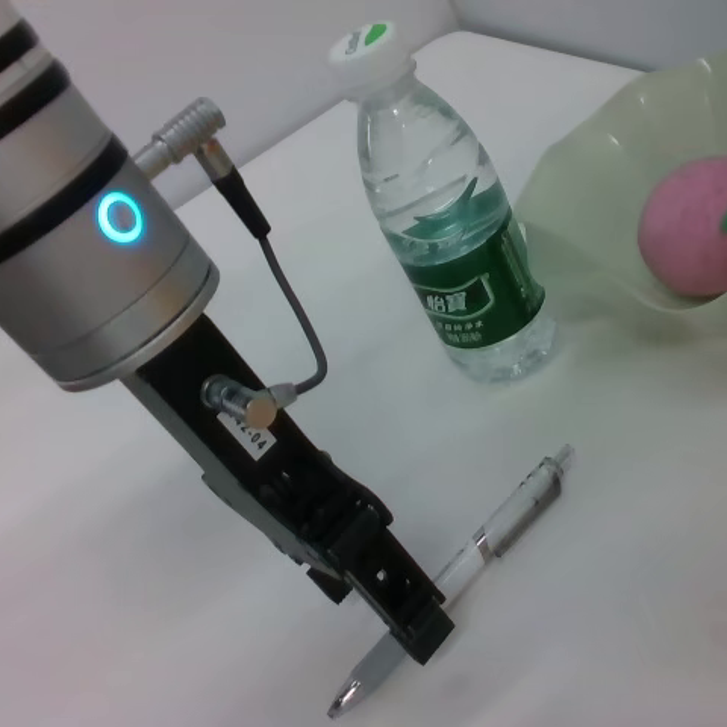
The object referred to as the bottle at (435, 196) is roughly 0.180 metres long.
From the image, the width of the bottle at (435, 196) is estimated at 0.056 metres.
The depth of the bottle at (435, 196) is 0.398 metres.
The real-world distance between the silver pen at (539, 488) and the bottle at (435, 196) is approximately 0.134 metres.
